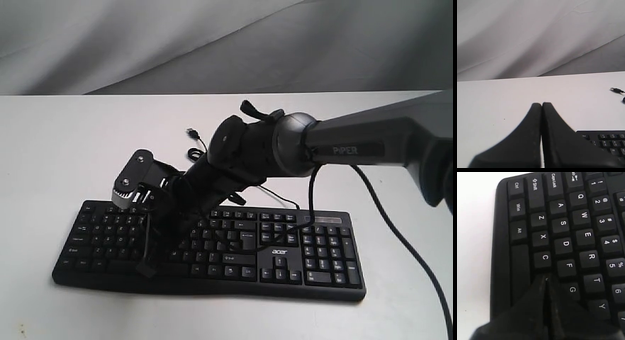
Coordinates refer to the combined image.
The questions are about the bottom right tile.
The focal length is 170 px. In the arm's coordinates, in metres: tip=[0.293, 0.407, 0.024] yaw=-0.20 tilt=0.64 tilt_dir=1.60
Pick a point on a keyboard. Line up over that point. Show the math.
Keyboard: pixel (586, 238)
Spot straight below the gripper: (549, 297)
Offset right in the image ≈ 0.031 m
Offset up in the image ≈ 0.047 m
Image right, in the arm's axes = (cos(yaw), sin(yaw)) = (cos(-0.20), sin(-0.20)) = (0.980, -0.199)
Image up, in the arm's axes = (-sin(yaw), cos(yaw)) = (0.199, 0.980)
Move = offset right × image right + offset up × image up = 0.031 × (0.980, -0.199) + 0.047 × (0.199, 0.980) = (0.040, 0.040) m
Goal = tip + move = (0.293, 0.407) + (0.040, 0.040) = (0.333, 0.447) m
Length of the move = √(0.040² + 0.040²) = 0.057 m
Lined up before moving (within 0.02 m)? 0.057 ≥ 0.02, so no
